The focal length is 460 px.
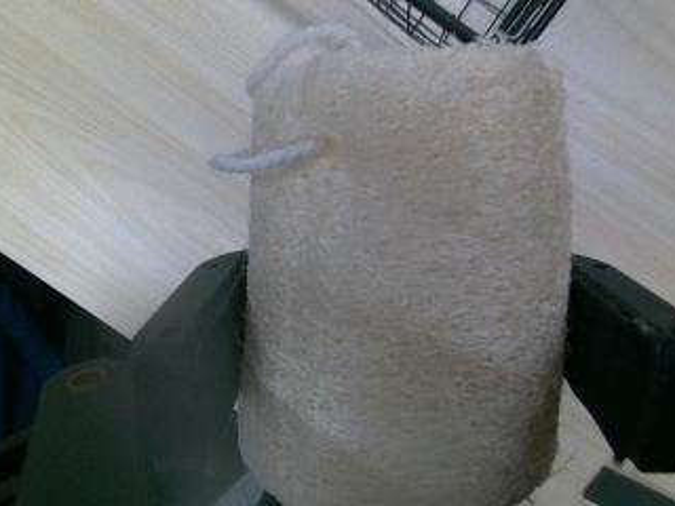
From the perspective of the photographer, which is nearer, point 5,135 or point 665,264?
point 665,264

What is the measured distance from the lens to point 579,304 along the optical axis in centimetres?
8.3

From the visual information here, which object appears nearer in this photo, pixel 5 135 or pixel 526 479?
pixel 526 479

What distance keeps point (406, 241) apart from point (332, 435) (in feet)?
0.114

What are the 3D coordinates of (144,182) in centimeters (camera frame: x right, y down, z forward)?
(-9.3, -3.4, 22.6)

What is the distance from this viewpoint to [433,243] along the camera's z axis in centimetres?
6.8

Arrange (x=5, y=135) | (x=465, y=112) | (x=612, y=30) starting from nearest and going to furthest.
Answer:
(x=465, y=112) → (x=612, y=30) → (x=5, y=135)

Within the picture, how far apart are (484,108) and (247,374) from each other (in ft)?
0.199

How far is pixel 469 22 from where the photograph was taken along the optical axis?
18.5 cm

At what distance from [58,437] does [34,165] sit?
8.78 inches

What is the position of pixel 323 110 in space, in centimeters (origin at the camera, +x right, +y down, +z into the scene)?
(-0.2, -2.2, 7.0)

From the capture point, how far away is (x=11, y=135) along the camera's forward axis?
0.762ft

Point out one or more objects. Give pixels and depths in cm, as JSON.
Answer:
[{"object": "beige loofah sponge", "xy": [408, 275], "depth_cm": 6.9}]

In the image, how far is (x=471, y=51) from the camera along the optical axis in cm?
6.3

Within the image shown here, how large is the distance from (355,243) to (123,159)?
0.192 metres

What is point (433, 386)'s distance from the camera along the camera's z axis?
72 mm

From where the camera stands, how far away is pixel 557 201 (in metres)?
0.068

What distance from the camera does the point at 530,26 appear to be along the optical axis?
18.0cm
